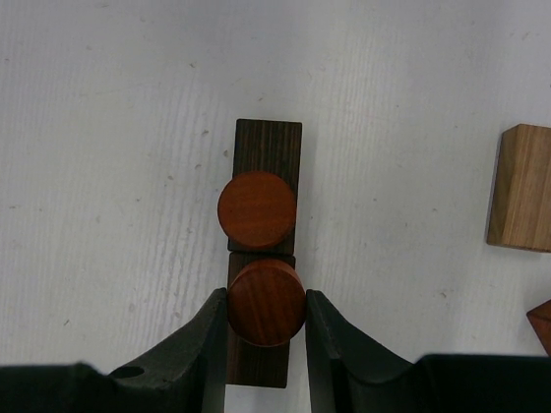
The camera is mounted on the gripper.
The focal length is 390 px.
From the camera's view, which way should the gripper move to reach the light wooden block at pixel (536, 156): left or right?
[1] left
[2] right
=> 2
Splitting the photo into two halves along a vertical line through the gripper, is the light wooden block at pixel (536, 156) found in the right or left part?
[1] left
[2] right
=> 2
